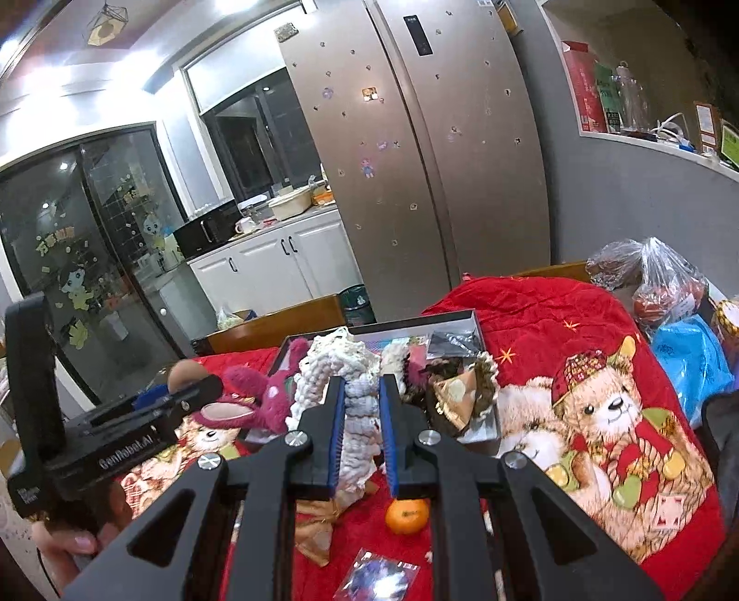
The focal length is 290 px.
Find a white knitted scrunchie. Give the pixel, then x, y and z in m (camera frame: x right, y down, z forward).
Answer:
(355, 416), at (-0.003, 0.048, 0.121)

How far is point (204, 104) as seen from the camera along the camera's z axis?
154.0cm

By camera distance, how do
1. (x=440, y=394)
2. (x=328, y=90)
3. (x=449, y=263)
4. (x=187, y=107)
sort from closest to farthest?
(x=440, y=394)
(x=328, y=90)
(x=449, y=263)
(x=187, y=107)

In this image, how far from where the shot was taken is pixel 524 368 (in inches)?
12.46

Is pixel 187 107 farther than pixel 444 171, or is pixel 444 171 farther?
pixel 187 107

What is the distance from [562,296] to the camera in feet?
1.258

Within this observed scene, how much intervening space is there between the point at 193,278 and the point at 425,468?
2.502 m

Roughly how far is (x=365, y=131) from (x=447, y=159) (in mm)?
333

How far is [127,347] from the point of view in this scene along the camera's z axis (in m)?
1.373

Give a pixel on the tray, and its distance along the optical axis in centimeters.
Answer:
[462, 315], 39.9 centimeters

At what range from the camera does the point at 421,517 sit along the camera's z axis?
199 millimetres

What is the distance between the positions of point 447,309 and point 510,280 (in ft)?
0.402

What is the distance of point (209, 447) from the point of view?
36.1cm

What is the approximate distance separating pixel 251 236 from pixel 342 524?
5.800ft

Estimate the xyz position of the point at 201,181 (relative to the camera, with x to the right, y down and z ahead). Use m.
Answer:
(-1.310, -1.032, 1.872)

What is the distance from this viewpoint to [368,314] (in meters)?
1.545

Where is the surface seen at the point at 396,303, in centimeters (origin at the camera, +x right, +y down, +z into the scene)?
(16.3, -2.4, 136.9)

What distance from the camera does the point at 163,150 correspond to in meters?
1.657

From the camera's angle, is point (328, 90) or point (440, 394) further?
point (328, 90)
